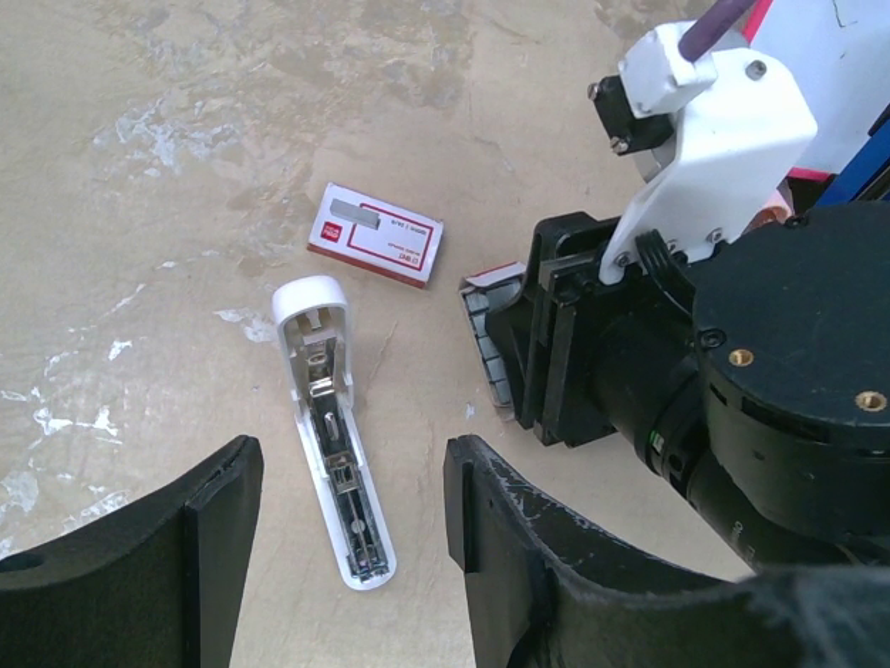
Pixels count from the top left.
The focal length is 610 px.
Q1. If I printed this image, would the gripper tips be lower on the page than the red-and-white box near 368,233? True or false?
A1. True

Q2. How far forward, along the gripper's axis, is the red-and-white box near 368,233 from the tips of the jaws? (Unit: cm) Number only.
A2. 18.9

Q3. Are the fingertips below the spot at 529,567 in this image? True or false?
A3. False

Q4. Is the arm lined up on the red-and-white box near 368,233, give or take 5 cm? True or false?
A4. False

